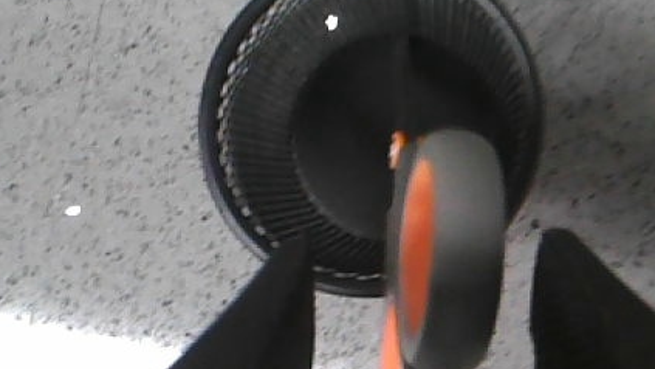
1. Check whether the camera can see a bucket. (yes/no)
Yes.
